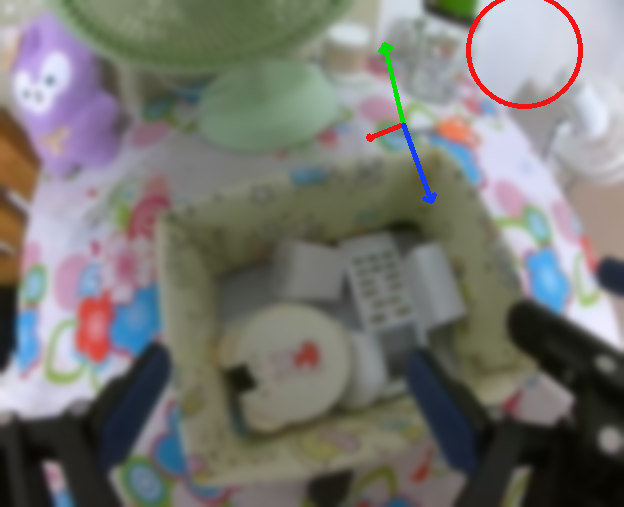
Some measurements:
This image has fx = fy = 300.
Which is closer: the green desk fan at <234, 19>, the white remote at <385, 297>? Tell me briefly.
It looks like the green desk fan is nearer.
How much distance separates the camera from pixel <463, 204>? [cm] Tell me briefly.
17.7 cm or so.
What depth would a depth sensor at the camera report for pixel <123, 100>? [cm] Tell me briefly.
Roughly 32.9 cm from the viewpoint.
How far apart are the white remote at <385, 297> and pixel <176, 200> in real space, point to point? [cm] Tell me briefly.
Just about 21.8 cm.
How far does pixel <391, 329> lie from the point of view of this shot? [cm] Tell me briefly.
The depth is 20.2 cm.
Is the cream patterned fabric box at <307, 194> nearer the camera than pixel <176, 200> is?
Yes
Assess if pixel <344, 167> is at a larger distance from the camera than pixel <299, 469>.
Yes
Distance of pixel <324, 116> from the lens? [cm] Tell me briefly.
Roughly 31.8 cm.
